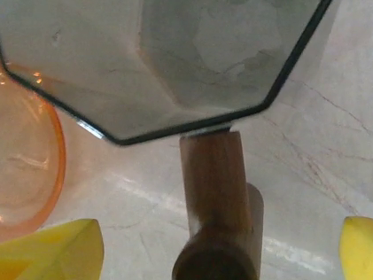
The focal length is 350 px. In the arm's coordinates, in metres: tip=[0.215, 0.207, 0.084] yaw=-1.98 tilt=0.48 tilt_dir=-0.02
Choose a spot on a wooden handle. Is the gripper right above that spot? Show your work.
Wooden handle: pixel (213, 221)
Spot straight below the gripper: (219, 236)
Gap right in the image ≈ 0.001 m
Gap up in the image ≈ 0.008 m
Image right, in the arm's axes = (cos(yaw), sin(yaw)) = (cos(-1.98), sin(-1.98)) = (-0.398, -0.917)
Image up, in the arm's axes = (-sin(yaw), cos(yaw)) = (0.917, -0.398)
Move = gap right × image right + gap up × image up = 0.001 × (-0.398, -0.917) + 0.008 × (0.917, -0.398) = (0.007, -0.004) m
New position = tip + move = (0.215, 0.207) + (0.007, -0.004) = (0.222, 0.203) m
Distance to move = √(0.007² + (-0.004)²) = 0.008 m
Lined up (within 0.02 m)? 0.008 < 0.02, so yes
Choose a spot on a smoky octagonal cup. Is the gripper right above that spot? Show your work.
Smoky octagonal cup: pixel (166, 8)
Spot straight below the gripper: (219, 236)
Gap right in the image ≈ -0.039 m
Gap up in the image ≈ 0.081 m
Image right, in the arm's axes = (cos(yaw), sin(yaw)) = (cos(-1.98), sin(-1.98)) = (-0.398, -0.917)
Image up, in the arm's axes = (-sin(yaw), cos(yaw)) = (0.917, -0.398)
Move = gap right × image right + gap up × image up = -0.039 × (-0.398, -0.917) + 0.081 × (0.917, -0.398) = (0.090, 0.004) m
New position = tip + move = (0.215, 0.207) + (0.090, 0.004) = (0.305, 0.211) m
Distance to move = √(0.090² + 0.004²) = 0.090 m
Lined up (within 0.02 m)? 0.090 ≥ 0.02, so no
